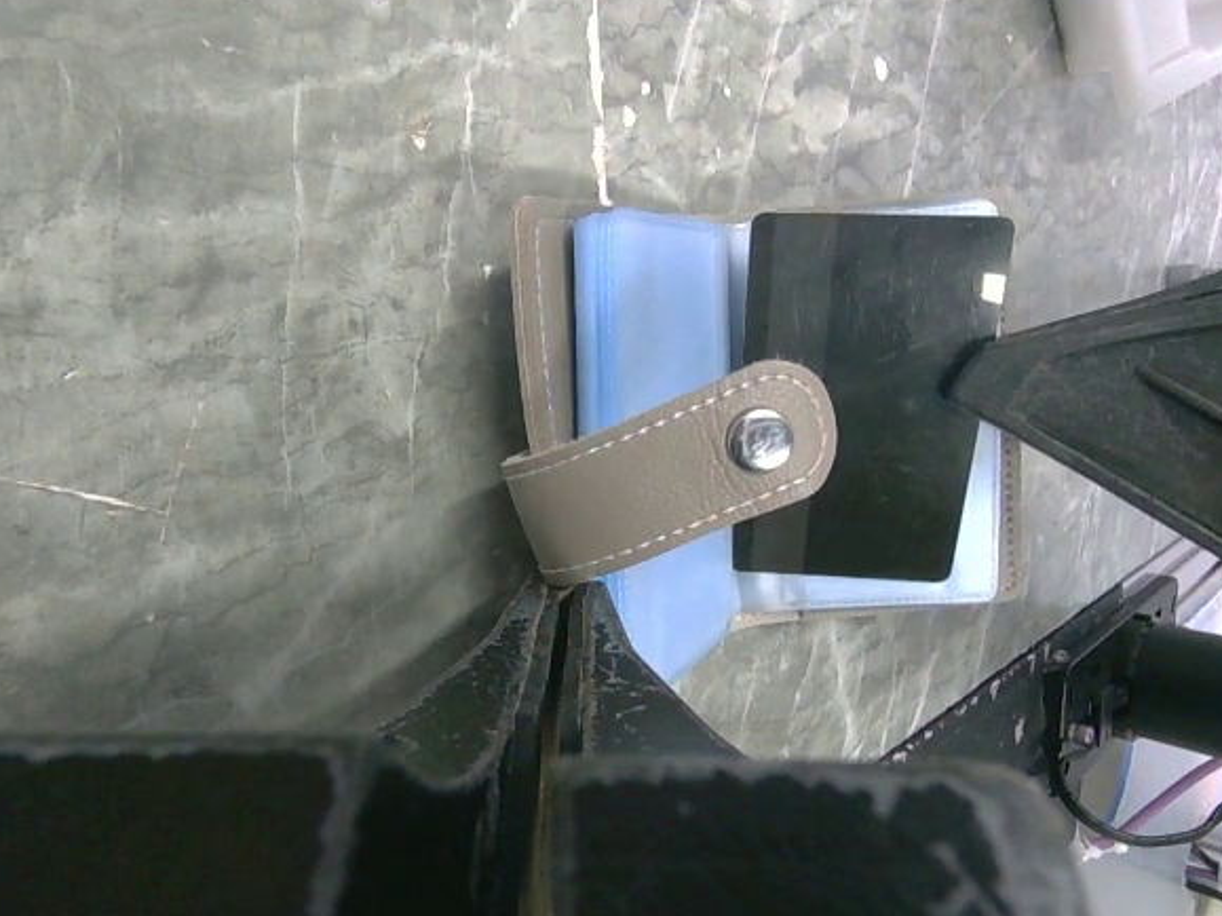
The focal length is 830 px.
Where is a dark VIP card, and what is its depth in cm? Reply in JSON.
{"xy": [876, 302], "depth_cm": 17.8}
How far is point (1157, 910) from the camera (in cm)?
62.0
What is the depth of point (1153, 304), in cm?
16.9
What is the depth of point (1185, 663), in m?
0.414
